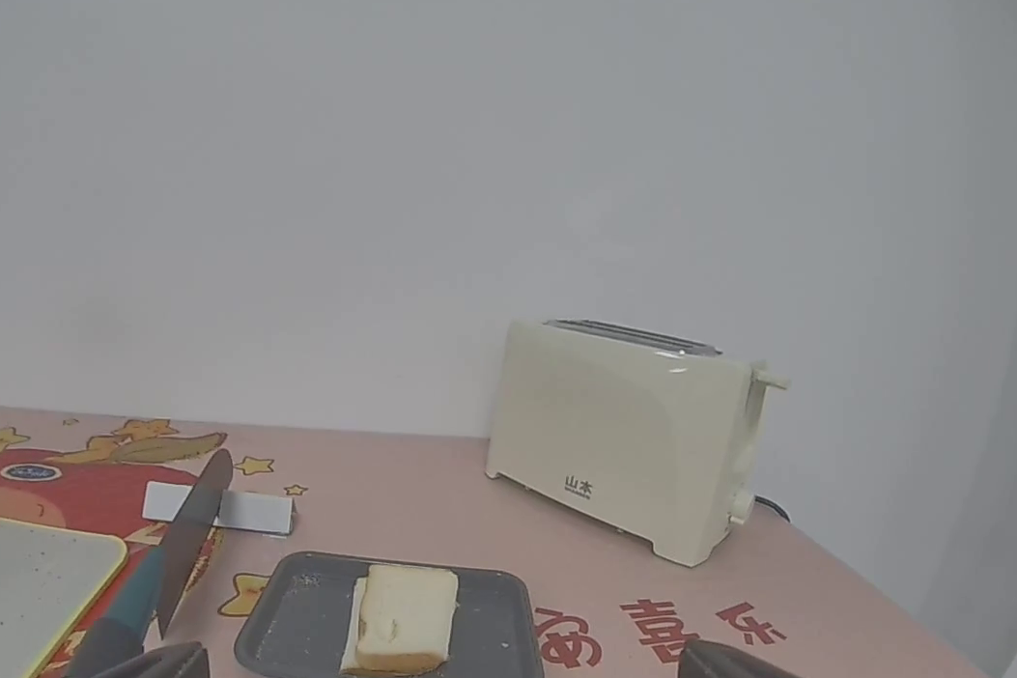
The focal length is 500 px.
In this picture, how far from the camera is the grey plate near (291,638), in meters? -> 0.256m
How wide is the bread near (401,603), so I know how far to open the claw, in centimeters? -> 5.3cm
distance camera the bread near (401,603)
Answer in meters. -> 0.269m
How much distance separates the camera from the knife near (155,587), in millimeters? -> 204mm
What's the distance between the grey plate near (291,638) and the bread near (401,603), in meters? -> 0.065m
